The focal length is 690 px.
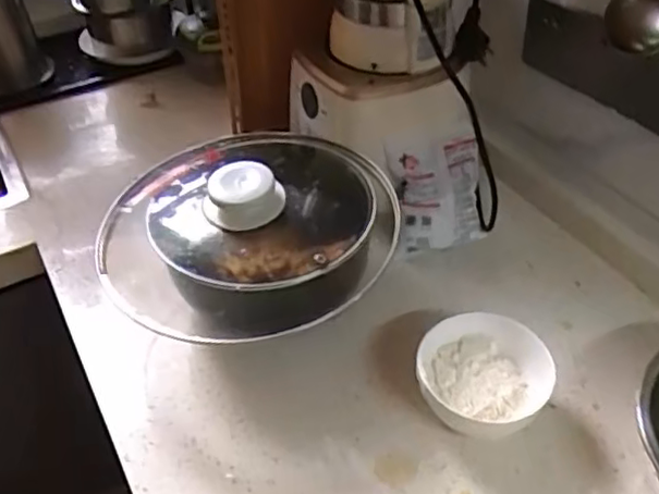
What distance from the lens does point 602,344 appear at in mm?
736

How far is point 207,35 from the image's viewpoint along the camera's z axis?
1110 mm

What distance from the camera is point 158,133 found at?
121.9 cm

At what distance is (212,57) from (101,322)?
0.527 metres

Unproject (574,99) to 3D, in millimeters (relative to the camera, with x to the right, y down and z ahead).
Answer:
(282, -170, 796)

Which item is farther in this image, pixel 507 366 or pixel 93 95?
pixel 93 95

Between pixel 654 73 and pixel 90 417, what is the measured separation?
3.669ft

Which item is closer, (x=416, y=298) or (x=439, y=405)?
(x=439, y=405)

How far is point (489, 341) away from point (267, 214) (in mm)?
254

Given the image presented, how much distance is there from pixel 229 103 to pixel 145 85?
17.3 cm

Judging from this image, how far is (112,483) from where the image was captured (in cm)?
134.8

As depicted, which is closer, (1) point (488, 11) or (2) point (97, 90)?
(1) point (488, 11)

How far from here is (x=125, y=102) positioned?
1.167 metres

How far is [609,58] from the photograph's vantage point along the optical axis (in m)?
0.720

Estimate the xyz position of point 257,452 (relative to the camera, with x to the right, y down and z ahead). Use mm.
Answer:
(-68, 194, 655)

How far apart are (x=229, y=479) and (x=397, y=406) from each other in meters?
0.177

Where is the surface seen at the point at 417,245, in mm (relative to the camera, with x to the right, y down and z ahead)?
(106, -2, 833)

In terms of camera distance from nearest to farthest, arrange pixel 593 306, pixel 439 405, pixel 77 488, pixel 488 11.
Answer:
pixel 439 405 → pixel 593 306 → pixel 488 11 → pixel 77 488

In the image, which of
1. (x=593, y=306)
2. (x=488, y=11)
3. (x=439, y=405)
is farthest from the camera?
(x=488, y=11)

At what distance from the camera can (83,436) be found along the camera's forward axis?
1.322 metres

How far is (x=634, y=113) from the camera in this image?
2.380 feet

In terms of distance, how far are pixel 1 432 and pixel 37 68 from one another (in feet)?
2.112

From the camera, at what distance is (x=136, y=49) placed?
119.2cm
